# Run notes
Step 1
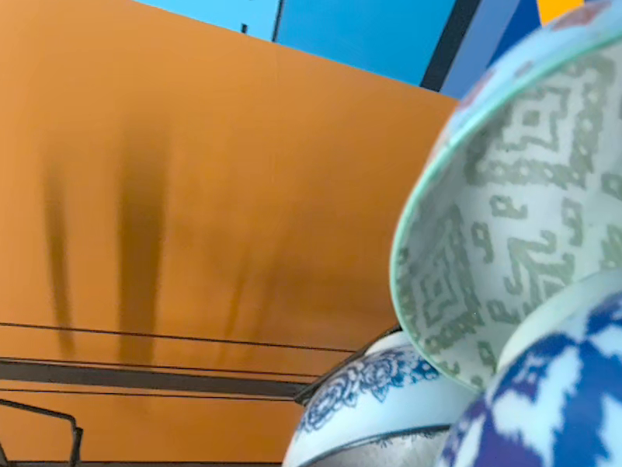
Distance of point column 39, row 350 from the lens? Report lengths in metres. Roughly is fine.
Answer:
0.36 m
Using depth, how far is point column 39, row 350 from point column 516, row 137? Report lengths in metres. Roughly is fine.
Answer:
0.32 m
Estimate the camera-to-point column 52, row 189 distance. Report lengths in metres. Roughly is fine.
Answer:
0.27 m
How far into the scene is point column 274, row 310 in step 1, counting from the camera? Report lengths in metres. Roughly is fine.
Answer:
0.34 m
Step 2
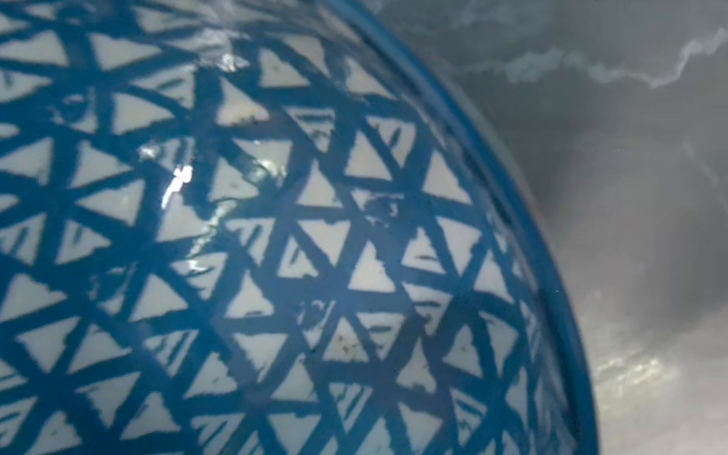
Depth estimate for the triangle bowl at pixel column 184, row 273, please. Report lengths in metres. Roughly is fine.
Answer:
0.14 m
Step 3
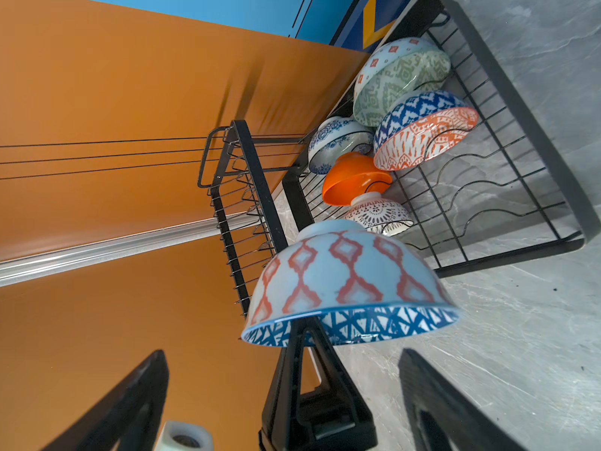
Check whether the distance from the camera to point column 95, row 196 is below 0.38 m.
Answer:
no
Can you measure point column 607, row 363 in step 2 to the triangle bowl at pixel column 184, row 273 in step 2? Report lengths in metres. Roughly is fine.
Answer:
0.09 m
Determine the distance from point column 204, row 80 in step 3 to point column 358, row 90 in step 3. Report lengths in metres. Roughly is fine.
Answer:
0.22 m
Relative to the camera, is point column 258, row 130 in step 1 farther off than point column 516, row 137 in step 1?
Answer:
yes
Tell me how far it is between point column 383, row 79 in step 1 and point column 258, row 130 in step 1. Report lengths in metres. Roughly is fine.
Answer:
0.06 m
